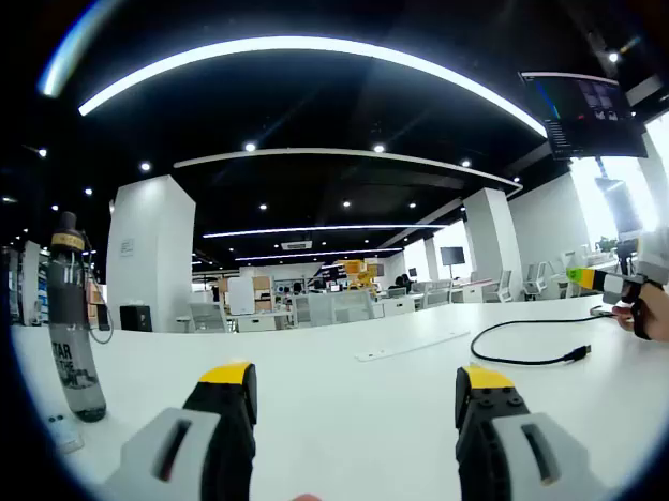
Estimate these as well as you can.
### How much further from the lens than the spot at (511, 182) is the spot at (261, 256)?
7.4 feet

### Does the spot at (163, 332) or the spot at (440, 413) sit farther from the camera?
the spot at (163, 332)

### is the spot at (477, 420) behind the spot at (416, 171) depth-wise
no

